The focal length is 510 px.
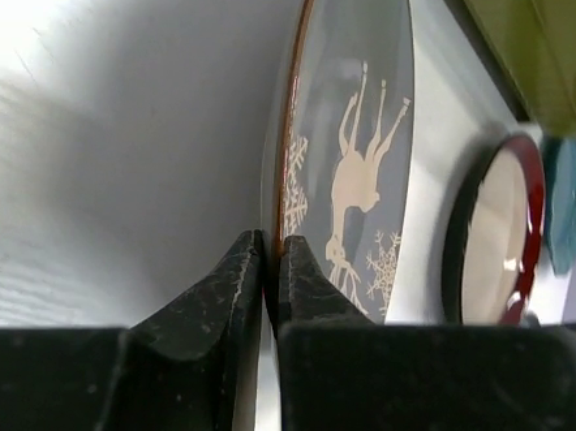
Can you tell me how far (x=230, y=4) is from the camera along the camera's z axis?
20.3 centimetres

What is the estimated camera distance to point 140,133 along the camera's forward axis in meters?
0.183

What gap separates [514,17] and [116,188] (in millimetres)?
280

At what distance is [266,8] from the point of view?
21.8 centimetres

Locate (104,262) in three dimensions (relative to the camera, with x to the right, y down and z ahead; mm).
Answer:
(-64, 16, 181)

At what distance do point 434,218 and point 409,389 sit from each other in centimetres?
35.4

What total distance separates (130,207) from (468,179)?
298 millimetres

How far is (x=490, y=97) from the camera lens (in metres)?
0.420

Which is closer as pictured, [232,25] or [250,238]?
[250,238]

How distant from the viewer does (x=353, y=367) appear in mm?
34

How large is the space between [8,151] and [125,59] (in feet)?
0.163

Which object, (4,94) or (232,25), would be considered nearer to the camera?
(4,94)

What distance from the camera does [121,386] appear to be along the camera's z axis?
4.0 centimetres

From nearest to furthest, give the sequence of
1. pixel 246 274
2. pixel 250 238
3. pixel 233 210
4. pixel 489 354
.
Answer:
pixel 489 354 < pixel 246 274 < pixel 250 238 < pixel 233 210

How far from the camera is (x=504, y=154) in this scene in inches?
17.51

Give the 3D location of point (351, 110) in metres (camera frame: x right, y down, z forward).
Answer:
(0.028, -0.046, 0.222)

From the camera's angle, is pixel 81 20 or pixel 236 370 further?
pixel 81 20

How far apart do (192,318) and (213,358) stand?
0.024 m

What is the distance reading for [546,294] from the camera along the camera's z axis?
66.0 cm

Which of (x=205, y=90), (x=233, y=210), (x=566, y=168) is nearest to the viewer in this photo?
(x=205, y=90)

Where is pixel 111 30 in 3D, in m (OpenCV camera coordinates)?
(-0.059, -0.062, 0.168)

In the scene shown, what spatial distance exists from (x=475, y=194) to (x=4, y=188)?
0.327m

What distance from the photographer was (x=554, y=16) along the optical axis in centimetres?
30.6
